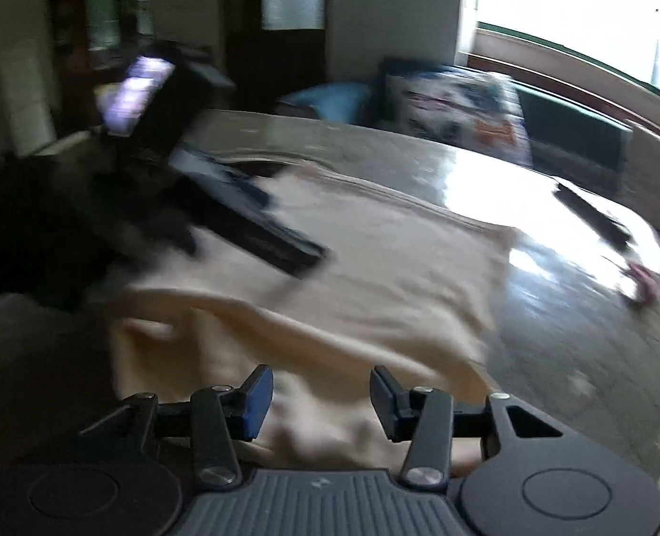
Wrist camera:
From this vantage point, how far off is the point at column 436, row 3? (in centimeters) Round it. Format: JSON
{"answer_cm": 147}
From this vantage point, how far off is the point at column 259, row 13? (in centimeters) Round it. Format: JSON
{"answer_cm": 213}
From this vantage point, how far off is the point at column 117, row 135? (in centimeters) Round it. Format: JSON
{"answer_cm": 16}
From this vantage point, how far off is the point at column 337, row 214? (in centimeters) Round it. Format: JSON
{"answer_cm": 36}
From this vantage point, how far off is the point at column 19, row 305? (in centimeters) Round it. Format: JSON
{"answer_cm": 25}
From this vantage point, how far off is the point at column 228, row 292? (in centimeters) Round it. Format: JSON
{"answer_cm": 27}
